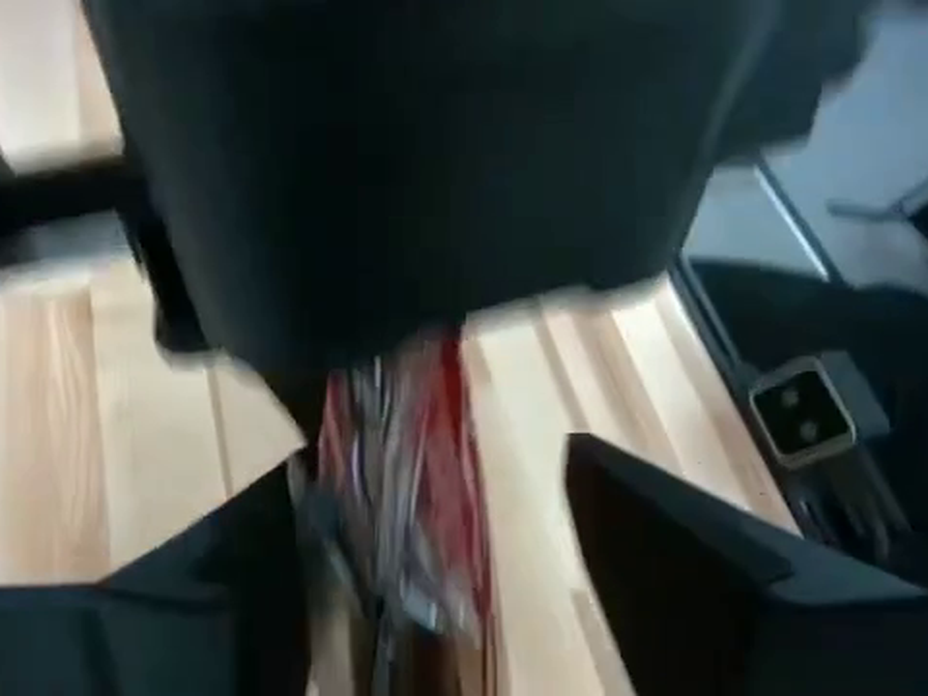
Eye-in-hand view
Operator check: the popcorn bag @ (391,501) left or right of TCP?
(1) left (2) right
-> (1)
